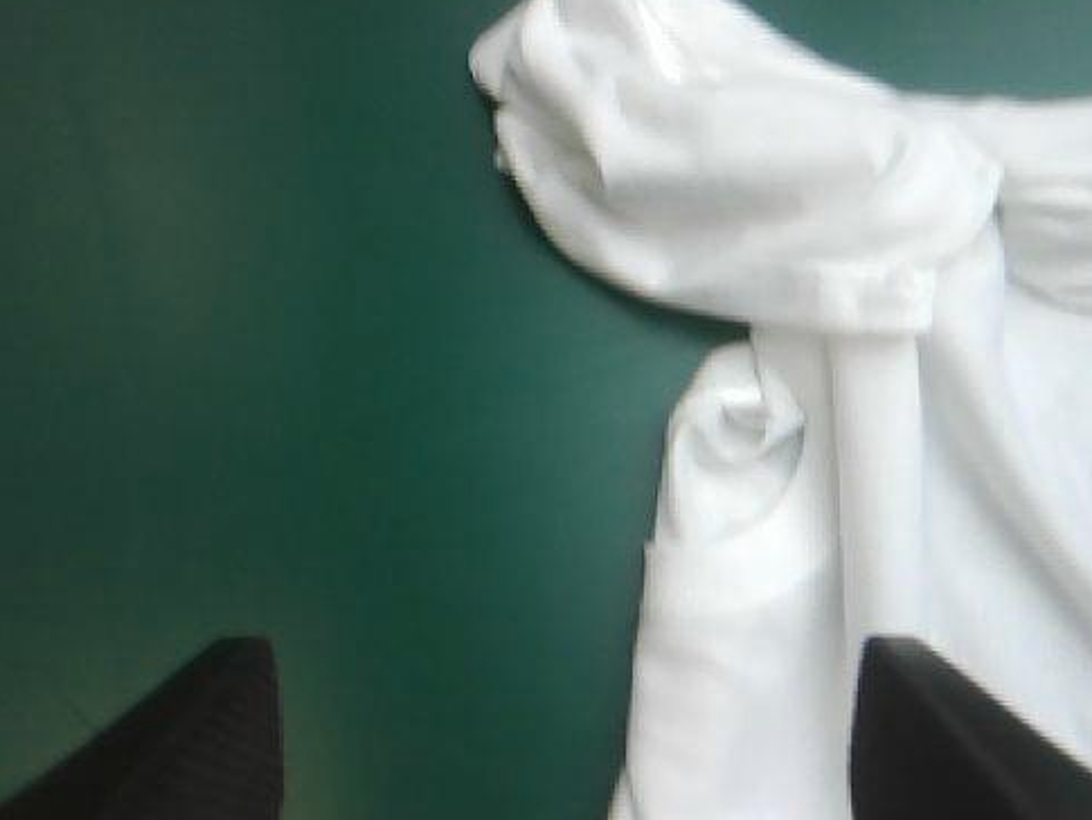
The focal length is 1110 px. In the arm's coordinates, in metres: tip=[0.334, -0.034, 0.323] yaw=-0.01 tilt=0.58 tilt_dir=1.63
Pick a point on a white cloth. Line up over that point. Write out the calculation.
White cloth: at (994, 433)
Where the gripper would land: (611, 682)
Offset right in the picture ≈ 0.130 m
Offset up in the picture ≈ 0.077 m
Picture right, in the arm's axes = (cos(yaw), sin(yaw)) = (cos(-0.01), sin(-0.01)) = (1.000, -0.010)
Picture up, in the arm's axes = (-sin(yaw), cos(yaw)) = (0.010, 1.000)
Move = offset right × picture right + offset up × picture up = 0.130 × (1.000, -0.010) + 0.077 × (0.010, 1.000) = (0.131, 0.076) m
Target = tip + move = (0.334, -0.034) + (0.131, 0.076) = (0.465, 0.042) m
Length of the move = √(0.131² + 0.076²) = 0.151 m
Lined up before moving (within 0.02 m)? 0.151 ≥ 0.02, so no
